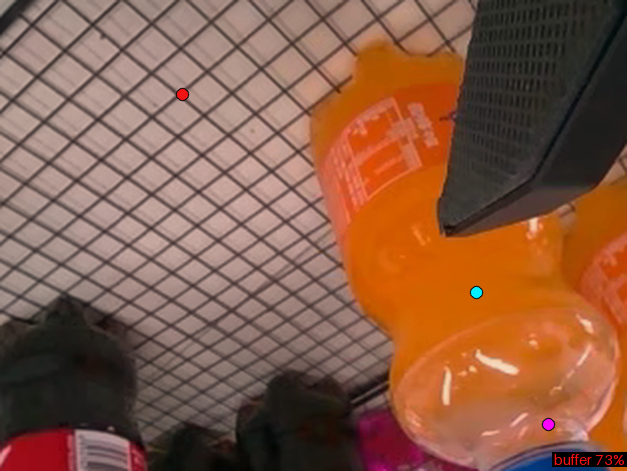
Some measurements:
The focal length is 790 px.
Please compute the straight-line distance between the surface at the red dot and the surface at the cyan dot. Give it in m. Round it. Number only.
0.12

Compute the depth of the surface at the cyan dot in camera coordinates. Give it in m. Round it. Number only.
0.19

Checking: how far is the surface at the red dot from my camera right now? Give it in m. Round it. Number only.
0.26

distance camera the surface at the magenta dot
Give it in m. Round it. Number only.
0.18

